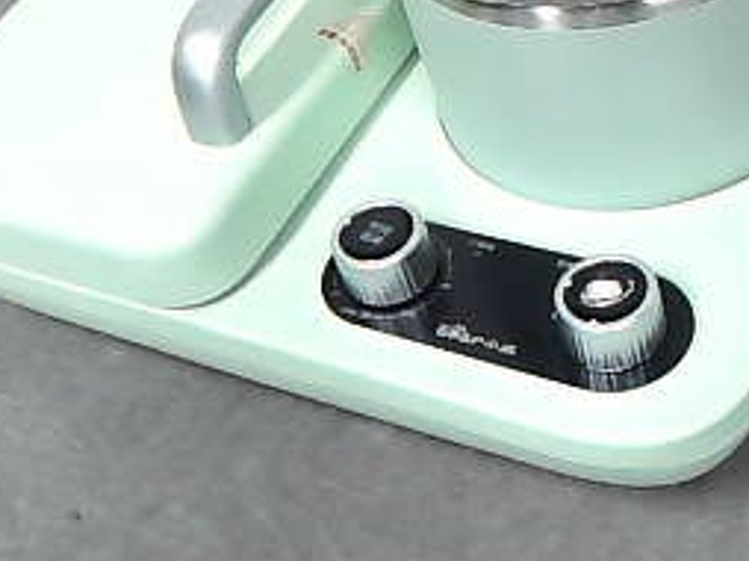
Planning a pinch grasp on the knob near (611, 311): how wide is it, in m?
Approx. 0.034 m.

